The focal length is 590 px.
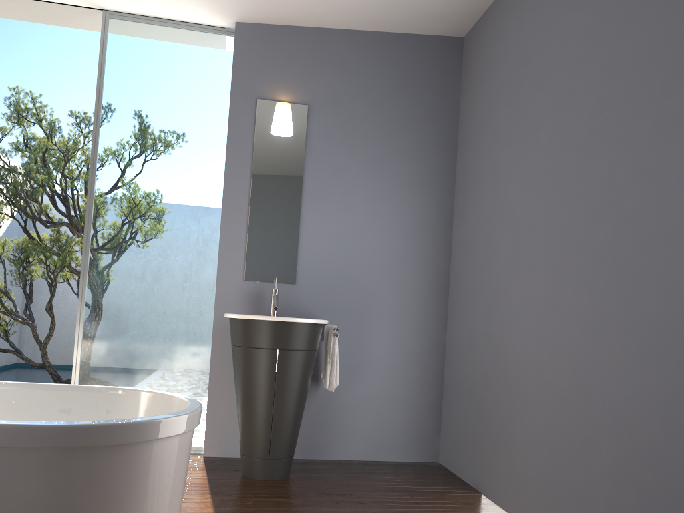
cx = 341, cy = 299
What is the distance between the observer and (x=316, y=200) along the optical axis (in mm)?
4176

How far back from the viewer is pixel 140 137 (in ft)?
13.4

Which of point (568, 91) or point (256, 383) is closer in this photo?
point (568, 91)

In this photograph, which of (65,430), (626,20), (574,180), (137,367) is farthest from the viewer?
(137,367)

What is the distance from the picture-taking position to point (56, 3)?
4.01 metres

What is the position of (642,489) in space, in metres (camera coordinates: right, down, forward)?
(1.11, 0.70, 2.19)

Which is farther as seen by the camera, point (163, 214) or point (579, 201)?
point (163, 214)

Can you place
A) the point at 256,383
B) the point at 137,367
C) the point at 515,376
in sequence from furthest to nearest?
the point at 137,367 → the point at 256,383 → the point at 515,376

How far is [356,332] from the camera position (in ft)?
13.8

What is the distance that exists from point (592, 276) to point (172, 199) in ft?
9.20

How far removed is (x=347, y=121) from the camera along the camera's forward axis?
423cm

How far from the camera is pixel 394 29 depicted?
14.0 ft

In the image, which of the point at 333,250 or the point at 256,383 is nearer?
the point at 256,383

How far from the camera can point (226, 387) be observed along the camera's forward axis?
4032 millimetres

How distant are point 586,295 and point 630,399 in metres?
0.53

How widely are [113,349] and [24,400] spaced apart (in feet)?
5.54

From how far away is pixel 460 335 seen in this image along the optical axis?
160 inches

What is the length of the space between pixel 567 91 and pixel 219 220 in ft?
7.83

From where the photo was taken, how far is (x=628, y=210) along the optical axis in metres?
2.38

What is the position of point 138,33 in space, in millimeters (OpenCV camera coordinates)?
(-1412, -1845, 4103)

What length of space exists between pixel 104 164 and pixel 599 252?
3.19 metres

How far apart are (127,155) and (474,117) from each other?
2.41 meters

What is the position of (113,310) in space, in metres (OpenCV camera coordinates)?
(-1.56, 0.08, 4.02)
